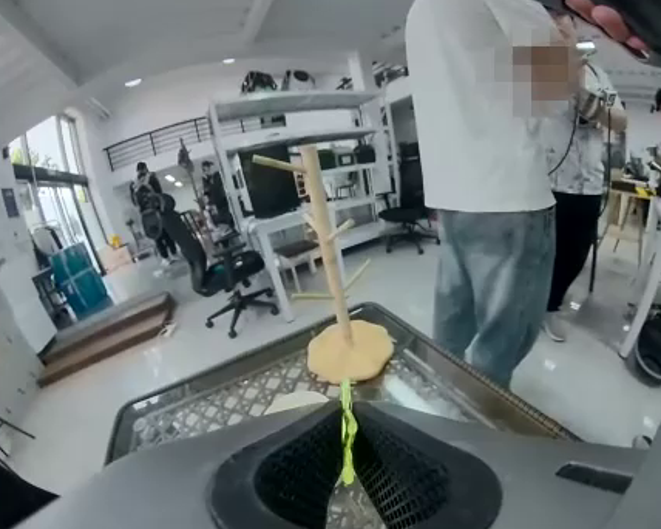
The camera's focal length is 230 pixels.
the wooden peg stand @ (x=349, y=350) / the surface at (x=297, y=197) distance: 1.43m.
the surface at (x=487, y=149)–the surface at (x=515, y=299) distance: 0.37m.
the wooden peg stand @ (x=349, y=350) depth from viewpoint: 0.39m.
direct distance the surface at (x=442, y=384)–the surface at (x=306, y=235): 2.24m.
